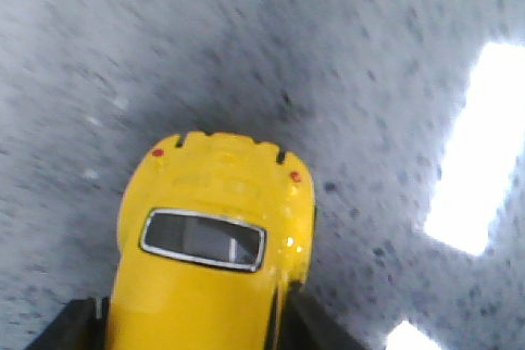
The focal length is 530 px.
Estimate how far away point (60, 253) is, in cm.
16.6
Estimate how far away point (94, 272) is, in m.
0.164
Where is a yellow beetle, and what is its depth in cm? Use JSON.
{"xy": [215, 219], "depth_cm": 10.5}
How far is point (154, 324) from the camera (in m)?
0.101
